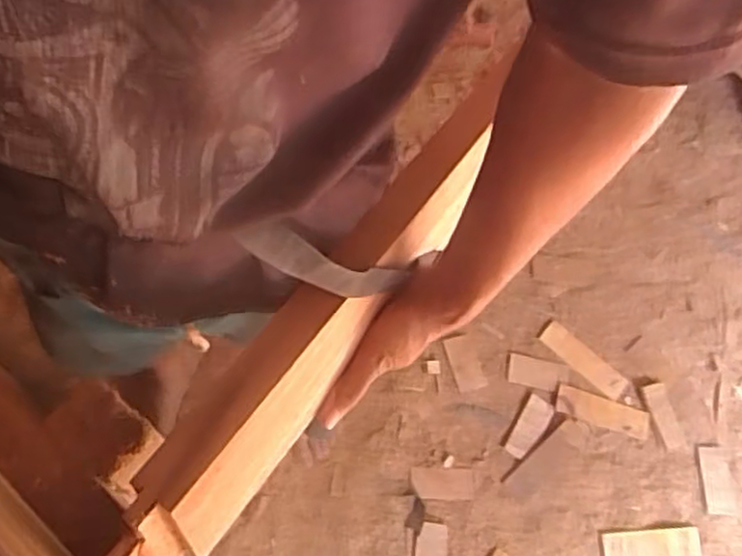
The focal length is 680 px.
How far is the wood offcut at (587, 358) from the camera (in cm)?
137.9
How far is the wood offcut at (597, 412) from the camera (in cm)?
134.1
